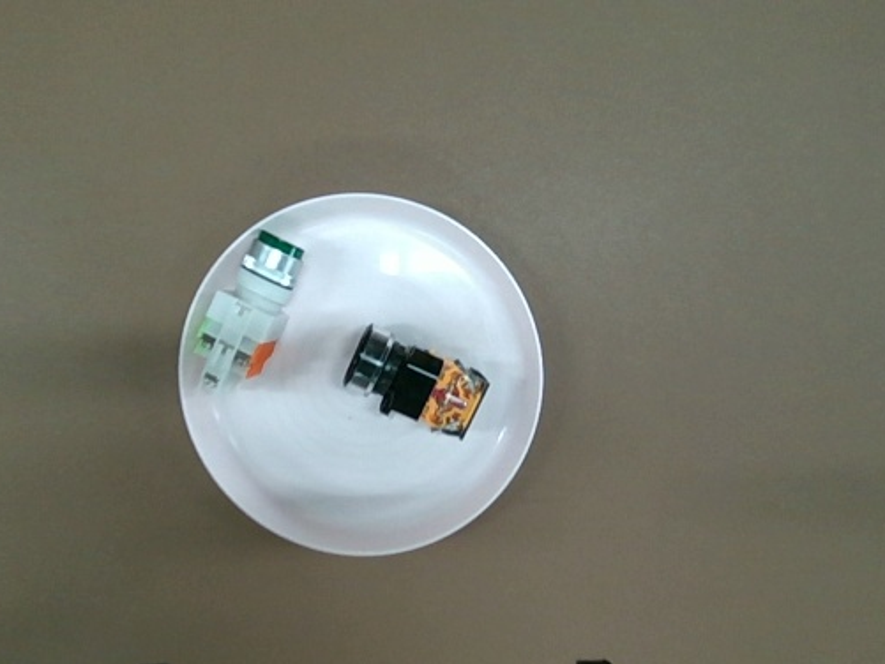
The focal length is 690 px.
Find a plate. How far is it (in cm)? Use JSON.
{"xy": [361, 511], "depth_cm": 37.5}
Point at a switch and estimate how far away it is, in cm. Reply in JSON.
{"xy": [417, 380], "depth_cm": 33.1}
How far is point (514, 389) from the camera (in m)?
0.356
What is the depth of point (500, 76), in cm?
33.2
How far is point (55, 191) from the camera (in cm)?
34.6
